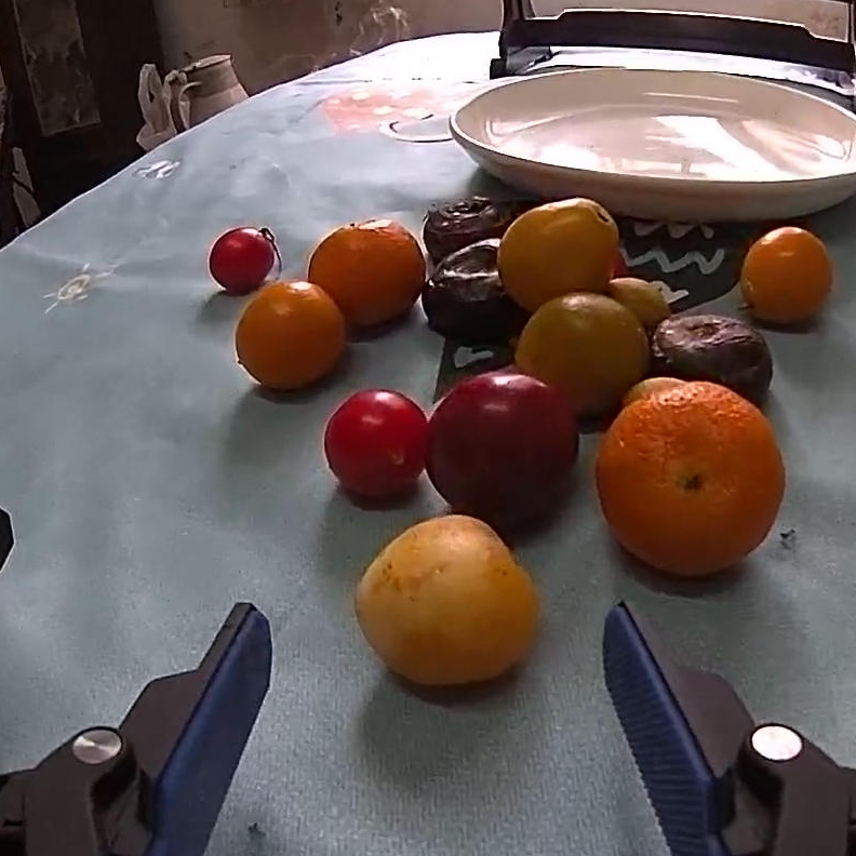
the yellow fruit at pixel 449,610, width
Roughly is fine.
Answer:
3 cm
Can you measure the red fruit at pixel 377,435 to the big orange at pixel 690,464?
Options: 18 cm | 8 cm | 12 cm
Answer:
8 cm
quick check: the red fruit at pixel 377,435 or the yellow fruit at pixel 449,610 closer to cam?
Options: the yellow fruit | the red fruit
Answer:
the yellow fruit
How far is the big orange at pixel 690,464 from where the picture was taken?
Options: 71 cm | 41 cm | 24 cm | 14 cm
Answer:
14 cm
